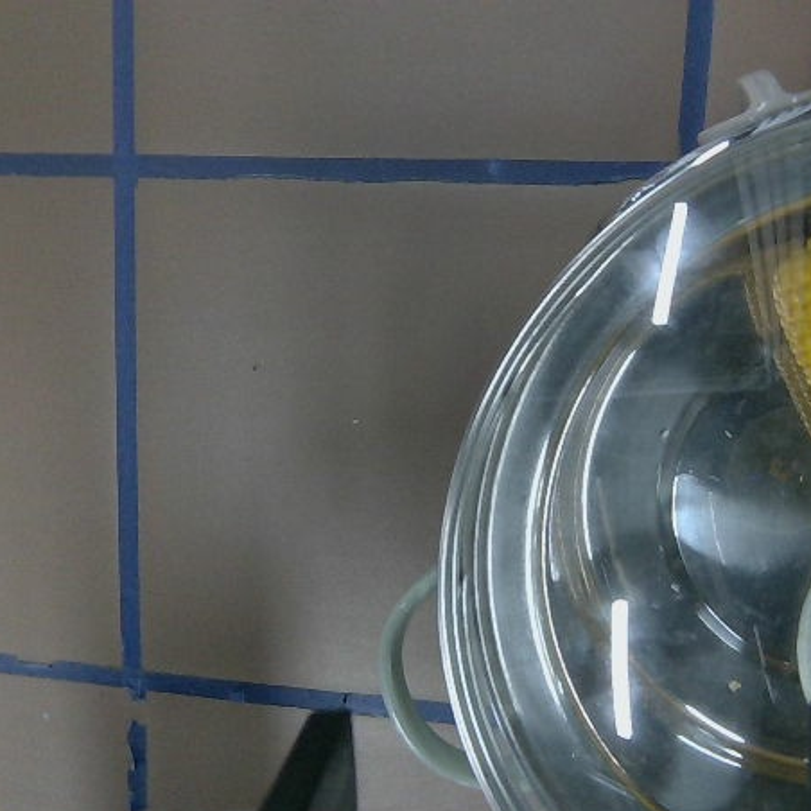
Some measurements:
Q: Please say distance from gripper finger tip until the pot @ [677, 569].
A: Approx. 16.0 cm
